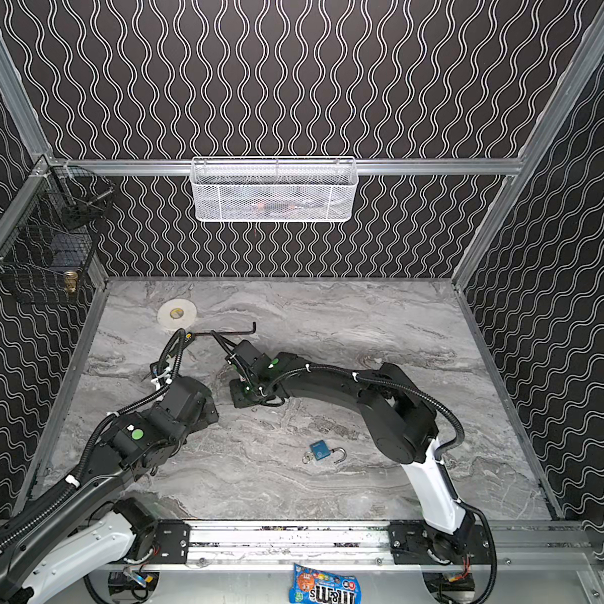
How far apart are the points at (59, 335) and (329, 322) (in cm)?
76.1
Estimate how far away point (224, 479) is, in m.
0.841
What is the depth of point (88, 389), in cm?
97.8
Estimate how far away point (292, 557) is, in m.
0.748
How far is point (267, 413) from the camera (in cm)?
93.7
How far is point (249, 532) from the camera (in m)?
0.781
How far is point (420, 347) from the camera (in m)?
1.063
